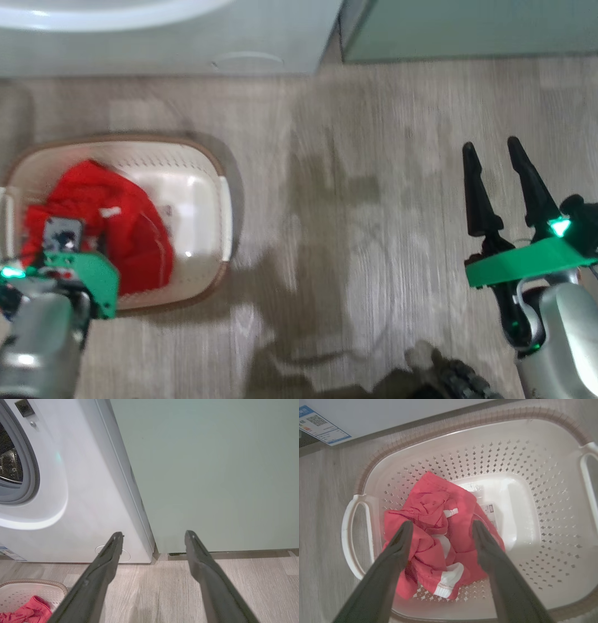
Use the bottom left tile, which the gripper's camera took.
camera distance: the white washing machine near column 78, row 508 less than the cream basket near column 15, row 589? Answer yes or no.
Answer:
Yes
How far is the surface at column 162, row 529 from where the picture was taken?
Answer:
Roughly 37.1 cm from the viewpoint.
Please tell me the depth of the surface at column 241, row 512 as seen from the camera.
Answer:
Roughly 30.6 cm.
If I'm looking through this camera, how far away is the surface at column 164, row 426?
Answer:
Depth: 20.8 cm.
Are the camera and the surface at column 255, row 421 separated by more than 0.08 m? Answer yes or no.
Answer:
Yes
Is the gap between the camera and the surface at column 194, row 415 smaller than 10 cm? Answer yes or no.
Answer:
No
